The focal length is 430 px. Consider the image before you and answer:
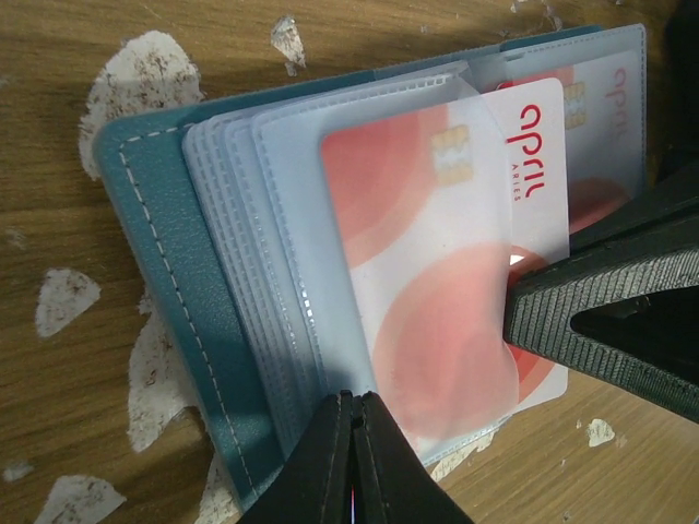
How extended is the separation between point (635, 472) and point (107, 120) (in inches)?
11.11

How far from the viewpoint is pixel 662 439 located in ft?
0.80

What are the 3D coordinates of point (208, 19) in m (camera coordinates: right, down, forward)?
(-0.025, -0.044, 0.076)

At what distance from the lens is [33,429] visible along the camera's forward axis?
69 millimetres

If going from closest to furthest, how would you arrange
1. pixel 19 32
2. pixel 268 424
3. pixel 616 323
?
pixel 19 32 → pixel 268 424 → pixel 616 323

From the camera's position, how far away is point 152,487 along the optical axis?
3.20 inches

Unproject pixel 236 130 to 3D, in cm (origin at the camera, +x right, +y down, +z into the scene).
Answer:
(-1.9, -2.3, 7.2)

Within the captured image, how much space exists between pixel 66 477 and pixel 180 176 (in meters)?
0.06

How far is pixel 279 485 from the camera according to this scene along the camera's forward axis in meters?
0.06

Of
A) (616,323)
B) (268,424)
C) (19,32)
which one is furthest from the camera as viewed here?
(616,323)

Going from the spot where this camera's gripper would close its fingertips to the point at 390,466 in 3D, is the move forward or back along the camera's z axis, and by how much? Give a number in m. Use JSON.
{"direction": "back", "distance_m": 0.033}

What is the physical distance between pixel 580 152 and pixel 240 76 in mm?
96

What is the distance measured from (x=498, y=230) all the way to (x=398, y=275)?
0.03m

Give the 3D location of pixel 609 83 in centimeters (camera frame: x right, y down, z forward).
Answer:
(7.5, -5.2, 12.1)

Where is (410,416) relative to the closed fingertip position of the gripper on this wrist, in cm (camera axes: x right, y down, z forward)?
(1.4, 0.2, 0.7)

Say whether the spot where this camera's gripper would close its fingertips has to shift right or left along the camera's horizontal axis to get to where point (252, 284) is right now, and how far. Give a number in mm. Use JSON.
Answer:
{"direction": "left", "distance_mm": 18}

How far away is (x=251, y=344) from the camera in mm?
82

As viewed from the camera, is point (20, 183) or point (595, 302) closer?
point (20, 183)

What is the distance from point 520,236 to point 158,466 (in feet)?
0.30

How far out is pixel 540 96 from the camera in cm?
9.1

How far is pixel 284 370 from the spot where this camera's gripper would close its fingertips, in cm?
2.1

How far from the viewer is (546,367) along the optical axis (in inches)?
4.55

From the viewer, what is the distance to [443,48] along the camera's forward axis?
109mm

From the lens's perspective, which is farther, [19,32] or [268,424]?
[268,424]

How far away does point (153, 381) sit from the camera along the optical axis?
7.9cm

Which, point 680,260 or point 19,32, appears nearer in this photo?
point 19,32
